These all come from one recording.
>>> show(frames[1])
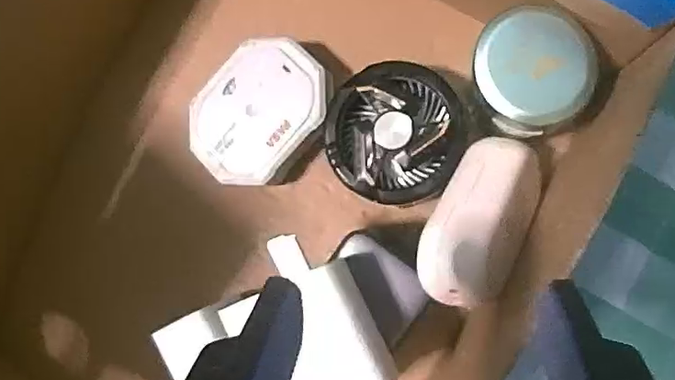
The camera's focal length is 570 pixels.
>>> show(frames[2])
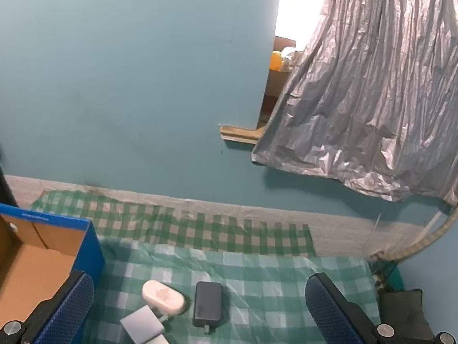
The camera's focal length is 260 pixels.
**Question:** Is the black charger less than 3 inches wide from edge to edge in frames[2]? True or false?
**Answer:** True.

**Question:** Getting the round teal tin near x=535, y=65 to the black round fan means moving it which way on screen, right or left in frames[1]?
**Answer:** left

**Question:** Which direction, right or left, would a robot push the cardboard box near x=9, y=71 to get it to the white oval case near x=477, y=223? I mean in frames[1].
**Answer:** right

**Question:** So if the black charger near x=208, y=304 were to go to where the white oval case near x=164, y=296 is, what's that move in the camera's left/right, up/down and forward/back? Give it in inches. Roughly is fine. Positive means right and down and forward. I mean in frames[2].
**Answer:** (-3, 0, 1)

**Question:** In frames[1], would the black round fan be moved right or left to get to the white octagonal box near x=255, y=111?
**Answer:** left

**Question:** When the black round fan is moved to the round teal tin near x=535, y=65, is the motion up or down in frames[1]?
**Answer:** up

